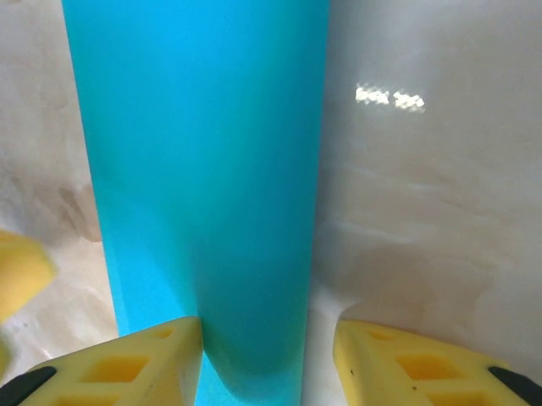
which farther the surface at column 419, row 31 vs the surface at column 141, row 160: The surface at column 141, row 160
range the surface at column 427, row 168 to the surface at column 357, row 343: 4.2 centimeters
depth to the surface at column 427, row 168: 6.6 centimeters
the surface at column 254, row 189 depth estimate: 7.5 centimeters
sensor-to-surface at column 290, row 378 distance: 9.8 centimeters
the surface at column 357, row 343 distance from viewpoint: 7.7 centimeters
